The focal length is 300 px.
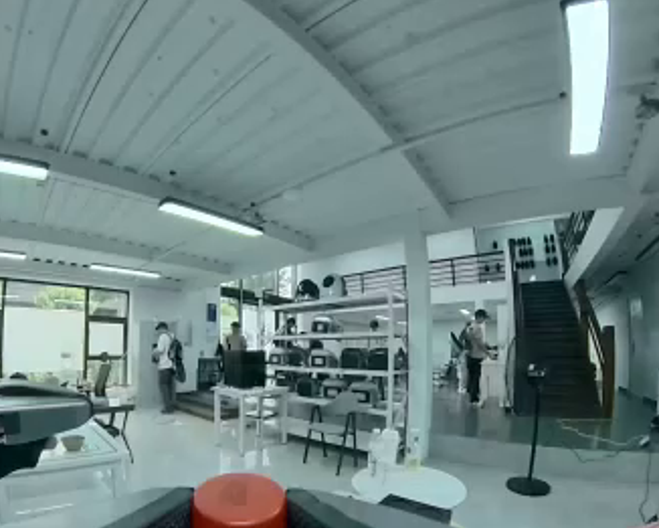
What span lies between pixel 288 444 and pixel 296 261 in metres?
2.768

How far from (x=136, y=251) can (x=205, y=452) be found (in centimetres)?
331.4

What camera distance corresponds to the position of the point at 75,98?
160.5cm

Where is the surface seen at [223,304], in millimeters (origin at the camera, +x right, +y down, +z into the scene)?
(-1913, 696, 5350)

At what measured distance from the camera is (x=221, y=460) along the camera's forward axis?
9.094 ft

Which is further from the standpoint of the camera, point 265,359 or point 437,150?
point 265,359

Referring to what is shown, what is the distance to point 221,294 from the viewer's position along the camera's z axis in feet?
17.586

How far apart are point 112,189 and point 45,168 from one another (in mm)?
759

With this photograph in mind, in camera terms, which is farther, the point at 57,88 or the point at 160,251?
the point at 160,251

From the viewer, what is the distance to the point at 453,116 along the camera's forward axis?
2.342 m

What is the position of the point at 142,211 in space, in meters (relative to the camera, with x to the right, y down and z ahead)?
(-2.209, -0.749, 3.351)

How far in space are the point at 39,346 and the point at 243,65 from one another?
564.5cm

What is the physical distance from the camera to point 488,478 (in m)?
2.605

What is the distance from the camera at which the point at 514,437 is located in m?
3.050

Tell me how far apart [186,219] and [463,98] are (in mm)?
3217

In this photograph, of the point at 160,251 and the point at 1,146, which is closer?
the point at 1,146

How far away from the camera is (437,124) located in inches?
96.04

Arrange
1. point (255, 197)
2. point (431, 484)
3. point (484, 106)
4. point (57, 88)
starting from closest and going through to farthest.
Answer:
1. point (431, 484)
2. point (57, 88)
3. point (484, 106)
4. point (255, 197)

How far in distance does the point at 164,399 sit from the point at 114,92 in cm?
483.3

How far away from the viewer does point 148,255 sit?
176.61 inches

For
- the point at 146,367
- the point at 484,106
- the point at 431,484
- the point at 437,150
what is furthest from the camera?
the point at 146,367

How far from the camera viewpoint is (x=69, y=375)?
401.9cm

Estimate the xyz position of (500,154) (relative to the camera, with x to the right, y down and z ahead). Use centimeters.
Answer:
(153.2, -100.2, 277.7)
